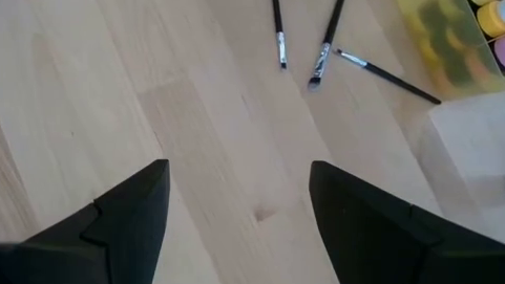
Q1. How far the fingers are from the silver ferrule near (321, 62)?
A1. 250 mm.

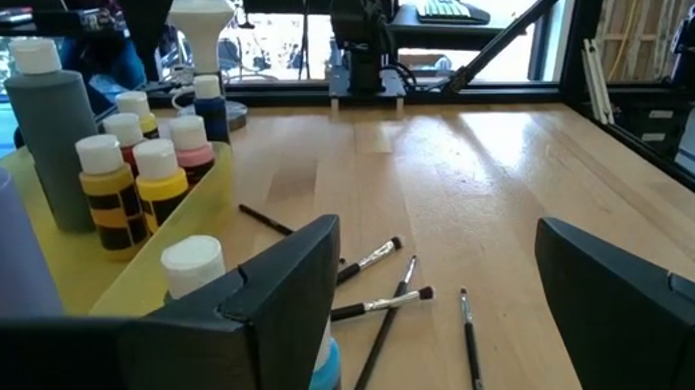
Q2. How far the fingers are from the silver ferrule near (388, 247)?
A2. 269 mm.

